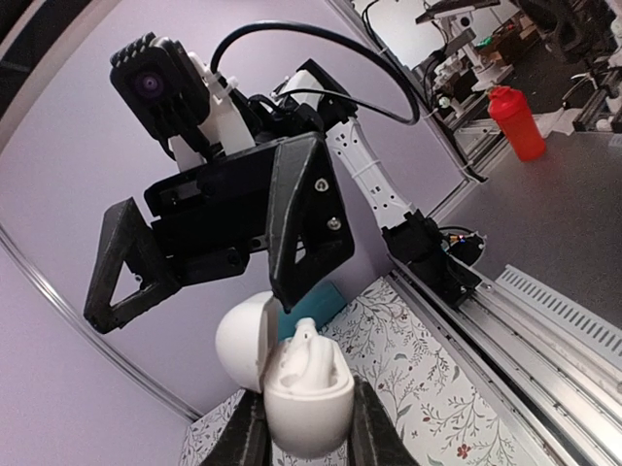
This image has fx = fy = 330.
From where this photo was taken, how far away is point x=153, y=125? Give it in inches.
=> 6 in
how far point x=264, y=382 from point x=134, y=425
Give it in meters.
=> 0.86 m
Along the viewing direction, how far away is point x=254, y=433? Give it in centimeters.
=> 7 cm
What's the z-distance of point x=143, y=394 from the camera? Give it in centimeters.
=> 77 cm
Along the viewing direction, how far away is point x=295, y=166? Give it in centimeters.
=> 14 cm
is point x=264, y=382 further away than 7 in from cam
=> no
